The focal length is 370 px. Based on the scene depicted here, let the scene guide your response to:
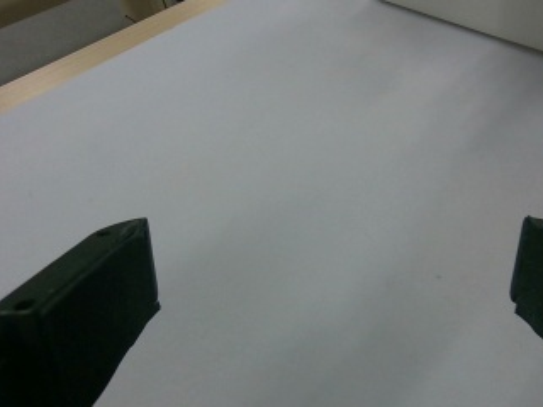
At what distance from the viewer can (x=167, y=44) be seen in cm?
37.9

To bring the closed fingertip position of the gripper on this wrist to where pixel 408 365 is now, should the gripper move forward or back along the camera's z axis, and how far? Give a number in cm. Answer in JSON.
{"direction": "forward", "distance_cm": 4.9}

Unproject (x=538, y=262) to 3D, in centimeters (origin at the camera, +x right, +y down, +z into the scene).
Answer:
(6.1, 1.3, 7.9)

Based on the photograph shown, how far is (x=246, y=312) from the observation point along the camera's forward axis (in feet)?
0.625

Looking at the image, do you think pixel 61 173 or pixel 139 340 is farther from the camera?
pixel 61 173

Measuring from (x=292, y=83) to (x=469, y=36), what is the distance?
0.164 meters

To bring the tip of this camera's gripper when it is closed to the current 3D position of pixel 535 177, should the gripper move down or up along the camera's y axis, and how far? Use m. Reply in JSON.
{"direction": "up", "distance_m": 0.024}

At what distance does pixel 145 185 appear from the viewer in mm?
260

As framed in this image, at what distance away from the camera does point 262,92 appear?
1.000ft

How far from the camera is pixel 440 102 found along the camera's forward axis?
264 millimetres

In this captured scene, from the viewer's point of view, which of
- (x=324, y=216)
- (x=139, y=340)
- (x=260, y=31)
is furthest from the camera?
(x=260, y=31)

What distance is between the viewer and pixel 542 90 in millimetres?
254

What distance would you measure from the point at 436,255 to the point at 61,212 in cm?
23.8

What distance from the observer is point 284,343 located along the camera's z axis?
0.178 m

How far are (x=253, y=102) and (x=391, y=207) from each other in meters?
0.146

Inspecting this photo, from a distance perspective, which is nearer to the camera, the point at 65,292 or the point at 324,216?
the point at 65,292

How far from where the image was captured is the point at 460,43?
12.02 inches

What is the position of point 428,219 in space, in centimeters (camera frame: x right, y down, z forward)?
(9.1, 0.9, 20.5)

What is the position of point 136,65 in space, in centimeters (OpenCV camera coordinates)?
(-12.8, -13.2, 36.2)

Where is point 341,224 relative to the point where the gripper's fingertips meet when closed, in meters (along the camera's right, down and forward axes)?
(0.022, 0.005, 0.102)

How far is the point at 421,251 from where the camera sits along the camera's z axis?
0.194m

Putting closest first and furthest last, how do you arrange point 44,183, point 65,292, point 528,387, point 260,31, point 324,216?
point 65,292 < point 528,387 < point 324,216 < point 44,183 < point 260,31

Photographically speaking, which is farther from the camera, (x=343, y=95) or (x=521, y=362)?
(x=343, y=95)

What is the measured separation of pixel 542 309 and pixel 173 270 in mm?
179

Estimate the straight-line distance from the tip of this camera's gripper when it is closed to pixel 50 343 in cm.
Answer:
7.6

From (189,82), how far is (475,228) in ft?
0.849

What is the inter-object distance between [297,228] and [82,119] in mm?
218
